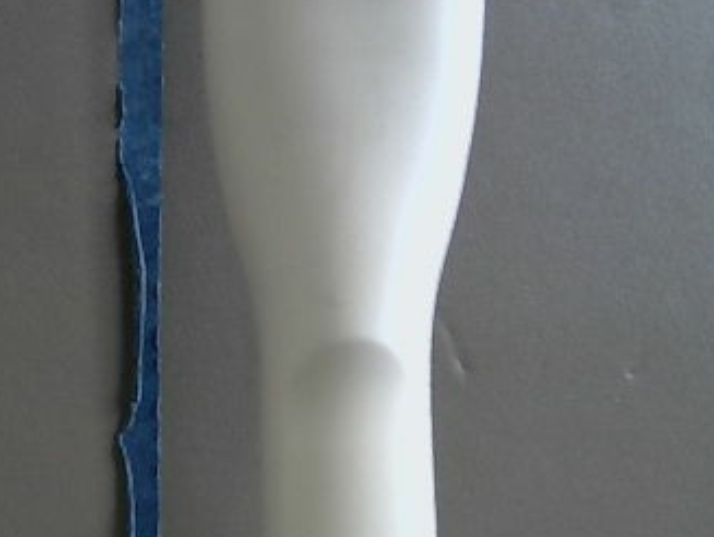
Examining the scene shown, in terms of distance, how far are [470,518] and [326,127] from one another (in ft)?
0.515

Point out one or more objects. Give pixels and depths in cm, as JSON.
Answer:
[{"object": "brush", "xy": [348, 199], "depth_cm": 12.3}]

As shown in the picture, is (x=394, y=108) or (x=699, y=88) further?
(x=699, y=88)

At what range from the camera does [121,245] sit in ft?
0.755

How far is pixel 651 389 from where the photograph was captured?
264mm

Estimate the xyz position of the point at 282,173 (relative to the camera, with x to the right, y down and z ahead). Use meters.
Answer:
(-0.009, -0.012, 0.124)

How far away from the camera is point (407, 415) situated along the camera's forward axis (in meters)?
0.123

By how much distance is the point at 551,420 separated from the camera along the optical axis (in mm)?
258

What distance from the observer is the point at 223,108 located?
0.130 m

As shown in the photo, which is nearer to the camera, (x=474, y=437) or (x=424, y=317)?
(x=424, y=317)

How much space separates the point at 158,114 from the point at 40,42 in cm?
3.1

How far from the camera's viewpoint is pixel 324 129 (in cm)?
12.3

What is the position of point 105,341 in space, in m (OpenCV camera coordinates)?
(-0.058, 0.017, 0.231)

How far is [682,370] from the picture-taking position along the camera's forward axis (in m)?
0.265

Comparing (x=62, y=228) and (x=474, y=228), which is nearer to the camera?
(x=62, y=228)

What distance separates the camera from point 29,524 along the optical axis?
0.230m

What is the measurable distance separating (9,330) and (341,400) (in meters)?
0.132

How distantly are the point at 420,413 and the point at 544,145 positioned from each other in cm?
14.0
